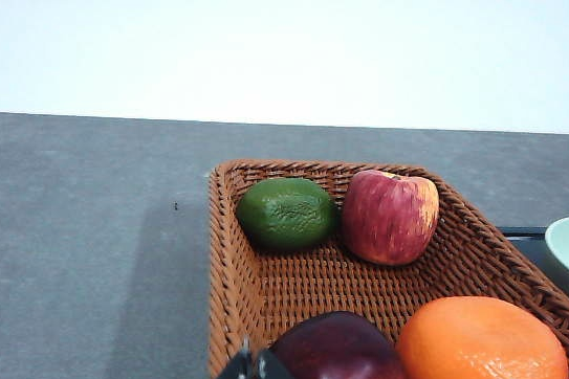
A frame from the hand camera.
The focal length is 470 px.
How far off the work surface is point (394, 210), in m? approximately 0.069 m
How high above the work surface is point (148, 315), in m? approximately 0.000 m
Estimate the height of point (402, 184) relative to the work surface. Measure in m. approximately 0.083 m
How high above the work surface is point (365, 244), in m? approximately 0.039 m
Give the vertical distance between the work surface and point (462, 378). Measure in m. approximately 0.062 m
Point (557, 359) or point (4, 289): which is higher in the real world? point (557, 359)
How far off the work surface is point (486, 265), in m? approximately 0.051 m
